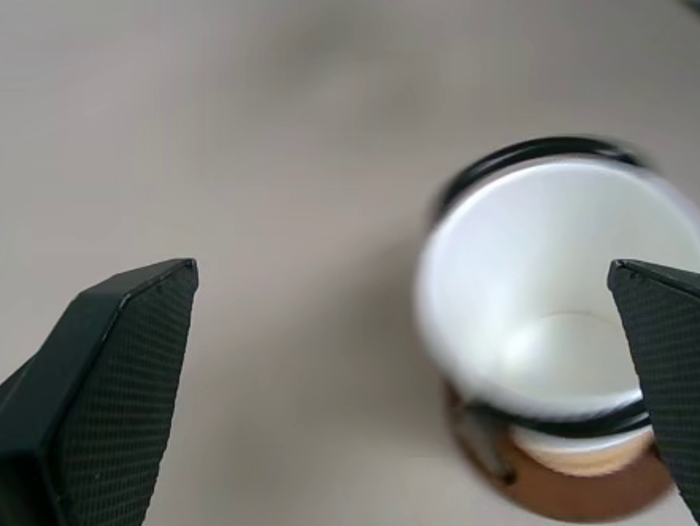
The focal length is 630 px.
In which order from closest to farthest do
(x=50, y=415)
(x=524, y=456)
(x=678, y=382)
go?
(x=50, y=415)
(x=678, y=382)
(x=524, y=456)

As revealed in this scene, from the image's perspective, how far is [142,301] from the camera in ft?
0.261

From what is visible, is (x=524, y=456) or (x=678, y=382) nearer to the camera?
(x=678, y=382)

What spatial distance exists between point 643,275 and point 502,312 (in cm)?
15.0

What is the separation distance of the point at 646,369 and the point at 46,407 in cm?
8.2

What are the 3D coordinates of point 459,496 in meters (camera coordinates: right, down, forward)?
(0.044, 0.095, 0.260)

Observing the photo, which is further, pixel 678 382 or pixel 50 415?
pixel 678 382

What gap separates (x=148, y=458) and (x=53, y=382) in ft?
0.078

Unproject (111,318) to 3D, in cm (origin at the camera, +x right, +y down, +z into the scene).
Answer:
(-2.7, 0.6, 7.1)

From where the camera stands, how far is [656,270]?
3.73 inches

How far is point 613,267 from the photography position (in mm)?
108

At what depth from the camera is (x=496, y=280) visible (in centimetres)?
23.0

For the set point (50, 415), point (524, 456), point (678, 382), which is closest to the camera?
point (50, 415)

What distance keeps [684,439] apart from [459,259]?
5.09 inches

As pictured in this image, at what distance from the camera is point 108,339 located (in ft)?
0.227

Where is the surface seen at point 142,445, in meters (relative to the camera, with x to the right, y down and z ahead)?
(-0.026, 0.023, 0.080)

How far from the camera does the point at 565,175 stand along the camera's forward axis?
19.9cm

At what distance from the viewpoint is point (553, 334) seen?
0.848ft

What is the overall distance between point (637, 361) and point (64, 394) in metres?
0.082

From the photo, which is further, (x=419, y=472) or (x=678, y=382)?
(x=419, y=472)

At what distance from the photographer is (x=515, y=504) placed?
25.4 centimetres

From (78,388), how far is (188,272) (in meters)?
0.039

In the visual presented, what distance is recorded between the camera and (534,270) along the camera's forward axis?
0.233m
